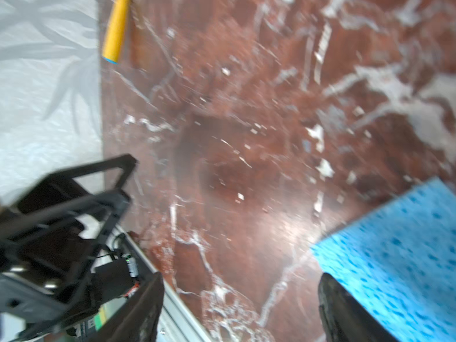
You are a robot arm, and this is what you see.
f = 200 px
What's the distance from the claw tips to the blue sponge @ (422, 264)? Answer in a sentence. The Euclidean distance from the gripper fingertips to the blue sponge @ (422, 264) is 9 centimetres.
